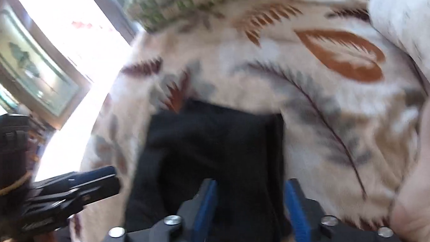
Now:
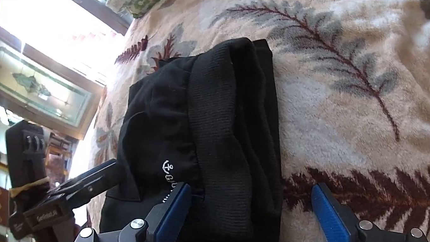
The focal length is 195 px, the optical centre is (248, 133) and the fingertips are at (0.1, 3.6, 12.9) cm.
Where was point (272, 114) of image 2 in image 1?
[281, 169]
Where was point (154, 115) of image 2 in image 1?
[186, 157]
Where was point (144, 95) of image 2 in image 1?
[174, 135]
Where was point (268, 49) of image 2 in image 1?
[282, 119]
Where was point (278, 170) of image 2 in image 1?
[282, 210]
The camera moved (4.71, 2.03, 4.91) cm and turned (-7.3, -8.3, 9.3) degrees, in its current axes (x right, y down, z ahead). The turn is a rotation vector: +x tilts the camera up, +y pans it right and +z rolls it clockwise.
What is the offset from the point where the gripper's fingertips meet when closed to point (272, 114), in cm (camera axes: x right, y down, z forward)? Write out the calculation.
In image 1: (281, 169)
Lens distortion: small
Corrected for the turn = (281, 169) rotated by (7.3, 8.3, -9.3) degrees = (314, 136)
Disparity in x = 314 - 272 = 42 px
Pixels from centre = 314 - 248 = 66 px
Depth = (focal length * move right - pixels from centre * move ahead) / disparity = (195 * 4.71 - 66 * 4.91) / 42 = (918.45 - 324.06) / 42 = 594.39 / 42 = 14.2 cm
Right of the camera = (x - centre x) * depth / focal length = (272 - 248) * 14.2 / 195 = 1.7 cm
Down from the camera = (y - centre y) * depth / focal length = (114 - 133) * 14.2 / 195 = -1.4 cm
Offset = (right, down, depth) - fingertips = (1.7, -1.4, 14.2) - (0.1, 3.6, 12.9) = (1.6, -5.0, 1.3) cm
Between the fingers? no
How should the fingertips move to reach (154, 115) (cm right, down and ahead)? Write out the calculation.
In image 1: (186, 157)
Lens distortion: too large to triangulate
Depth by eye ≈ 13.6 cm
Right of the camera ≈ -7.2 cm
Down from the camera ≈ -1.3 cm
Offset = (right, down, depth) - fingertips = (-7.2, -1.3, 13.6) - (0.1, 3.6, 12.9) = (-7.3, -4.9, 0.7) cm
Between the fingers? no
